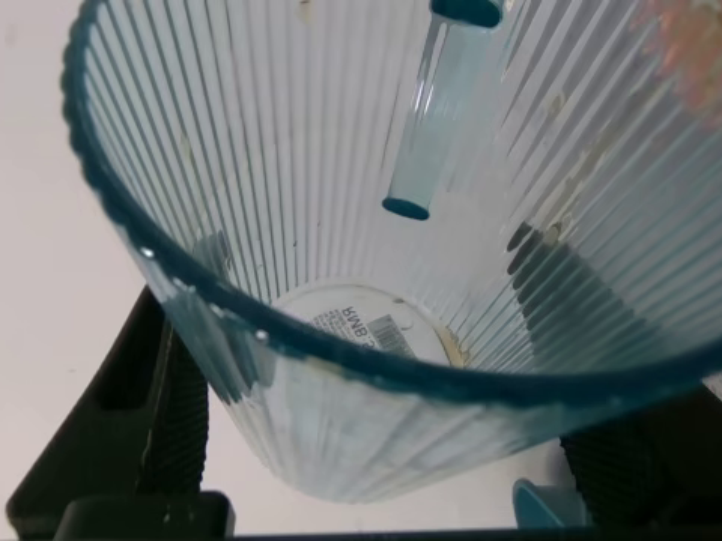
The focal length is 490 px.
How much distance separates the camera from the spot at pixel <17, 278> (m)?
0.380 m
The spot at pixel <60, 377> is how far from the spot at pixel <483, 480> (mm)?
380 mm
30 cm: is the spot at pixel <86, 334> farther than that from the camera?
yes
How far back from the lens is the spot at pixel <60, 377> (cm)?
39.4 cm
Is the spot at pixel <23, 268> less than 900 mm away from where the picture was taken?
yes
